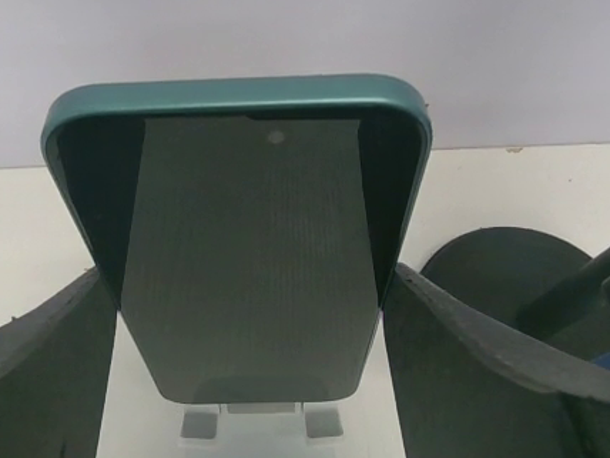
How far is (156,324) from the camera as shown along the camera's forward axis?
0.14m

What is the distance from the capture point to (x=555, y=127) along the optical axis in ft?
1.07

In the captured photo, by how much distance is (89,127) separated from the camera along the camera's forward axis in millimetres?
84

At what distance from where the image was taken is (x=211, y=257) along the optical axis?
0.381ft

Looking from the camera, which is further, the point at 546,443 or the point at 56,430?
the point at 56,430

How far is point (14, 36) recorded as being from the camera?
243 millimetres

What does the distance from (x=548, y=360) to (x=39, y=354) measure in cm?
8.1

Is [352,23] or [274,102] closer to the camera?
[274,102]

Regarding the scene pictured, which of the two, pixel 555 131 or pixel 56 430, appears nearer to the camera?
pixel 56 430

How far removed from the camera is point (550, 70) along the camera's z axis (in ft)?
0.95

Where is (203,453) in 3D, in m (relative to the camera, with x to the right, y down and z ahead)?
(-0.047, 0.103, 0.256)

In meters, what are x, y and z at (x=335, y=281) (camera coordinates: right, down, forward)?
(0.007, 0.012, 0.128)

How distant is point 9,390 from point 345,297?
7.7 centimetres

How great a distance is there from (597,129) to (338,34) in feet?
0.56

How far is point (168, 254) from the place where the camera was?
0.375ft

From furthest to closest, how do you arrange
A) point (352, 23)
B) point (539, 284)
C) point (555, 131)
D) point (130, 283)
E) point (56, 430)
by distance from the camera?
point (555, 131) → point (539, 284) → point (352, 23) → point (130, 283) → point (56, 430)

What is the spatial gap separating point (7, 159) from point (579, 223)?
329 millimetres

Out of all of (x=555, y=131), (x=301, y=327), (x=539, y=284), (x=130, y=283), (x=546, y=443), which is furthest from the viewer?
(x=555, y=131)

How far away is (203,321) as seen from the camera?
142mm

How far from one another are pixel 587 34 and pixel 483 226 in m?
0.11

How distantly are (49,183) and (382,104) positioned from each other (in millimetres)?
285

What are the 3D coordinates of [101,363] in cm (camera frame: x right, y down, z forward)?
(-4.7, 3.1, 12.7)

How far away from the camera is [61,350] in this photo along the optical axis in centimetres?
10.1
